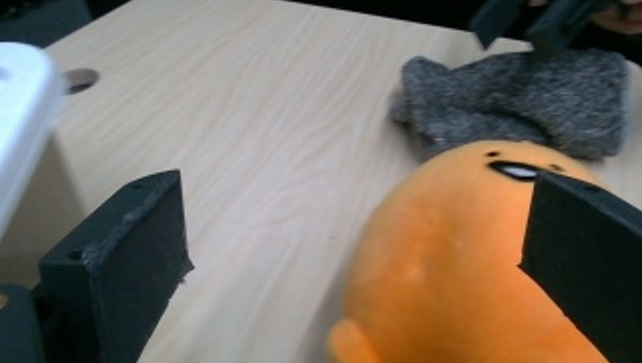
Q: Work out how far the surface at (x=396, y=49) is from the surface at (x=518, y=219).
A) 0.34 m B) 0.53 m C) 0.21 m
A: A)
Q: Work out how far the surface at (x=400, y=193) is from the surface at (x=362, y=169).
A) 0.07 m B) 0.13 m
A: B)
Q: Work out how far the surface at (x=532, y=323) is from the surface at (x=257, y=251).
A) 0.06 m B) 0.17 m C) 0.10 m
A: B)
